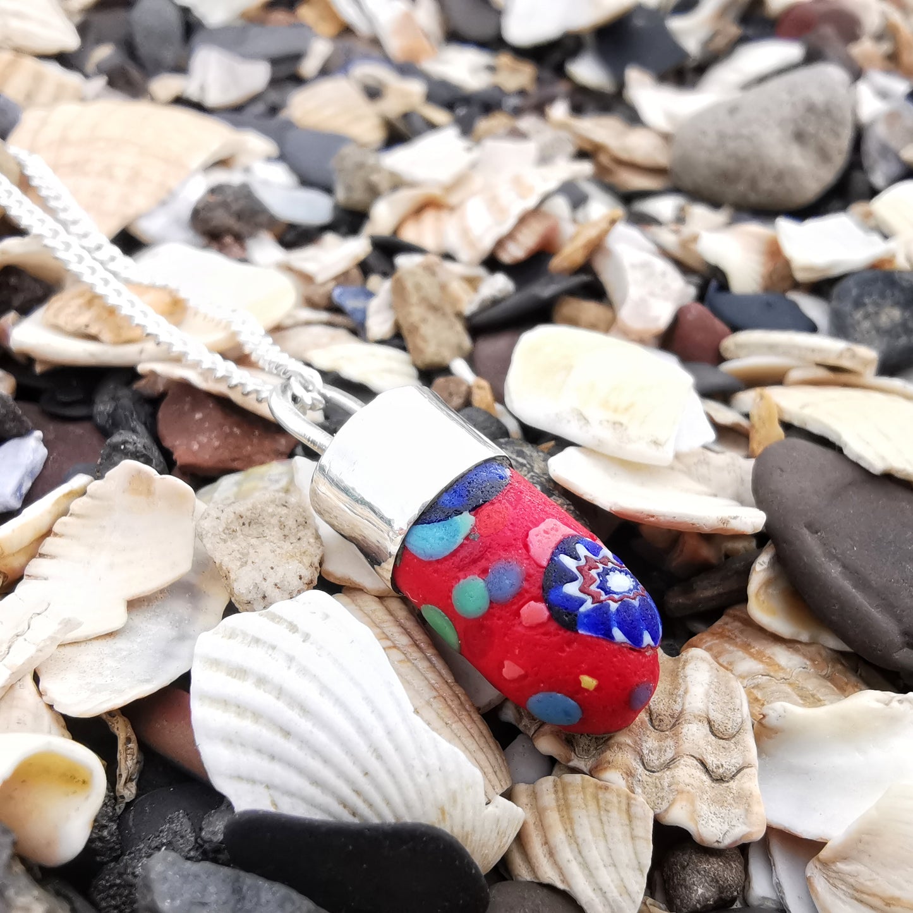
<question>Tell me the distance between the camera and the beige shell shard at (336, 747). Answer in cm. A rough figure will do. Write numbers in words.</question>
<answer>Eight centimetres.</answer>
<question>From the camera, how far is the blue glass dot at (438, 537) in cm? A rough figure will do. Write numbers in words.</question>
<answer>Eight centimetres.</answer>
